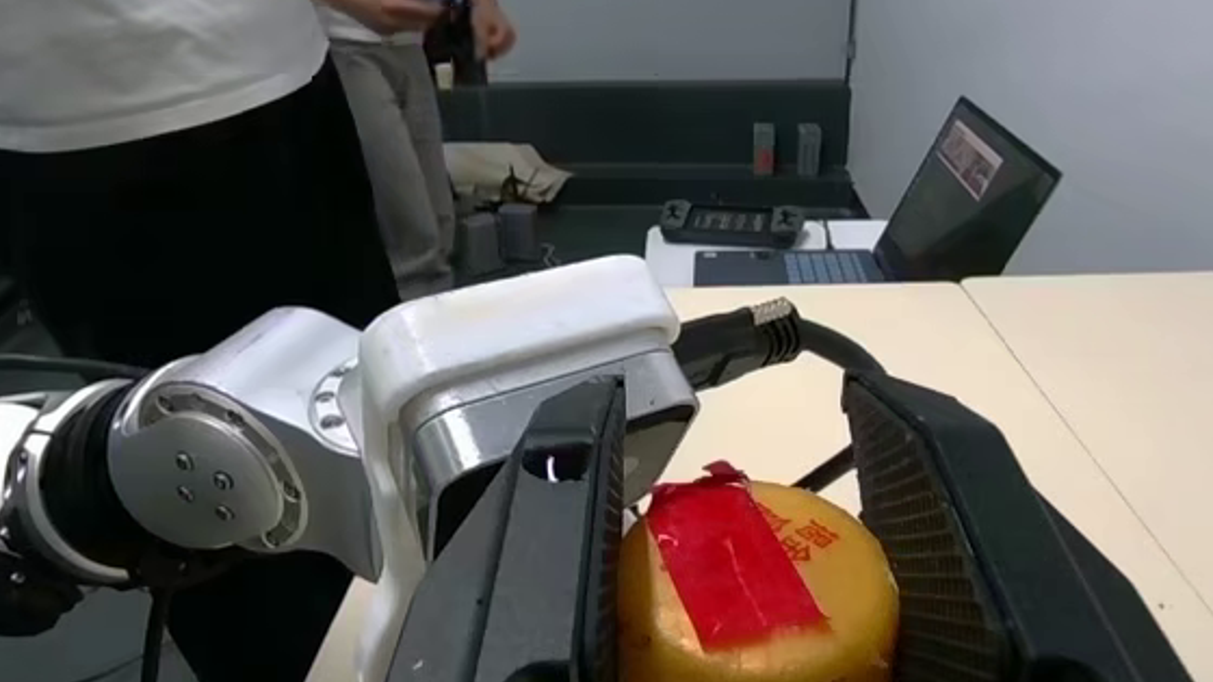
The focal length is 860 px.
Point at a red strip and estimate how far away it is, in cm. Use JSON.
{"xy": [737, 583], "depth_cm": 8.0}
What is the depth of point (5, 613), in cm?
24.9
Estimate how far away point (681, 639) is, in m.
0.075
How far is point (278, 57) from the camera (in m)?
0.784
